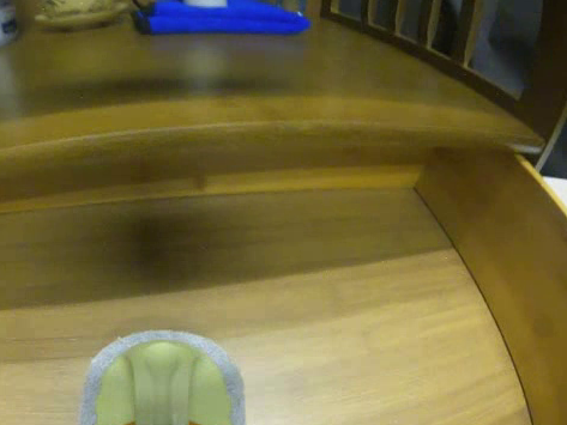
How far off is the folded blue cloth located at (x=222, y=16) from the wooden drawer located at (x=378, y=394) (cm)? No need to be exact.
31
For this image, determine the depth of the folded blue cloth located at (x=222, y=16). Give it in cm. No need to be exact.
27
depth from camera for the point at (x=205, y=268)
Give it in cm. No need to be exact.
23
Guess how far the wooden drawer located at (x=378, y=394) is from the lens. Give it in cm. No need to be exact.
19
How far does the camera sit from the point at (x=96, y=319) (cm)? No need to be exact.
19
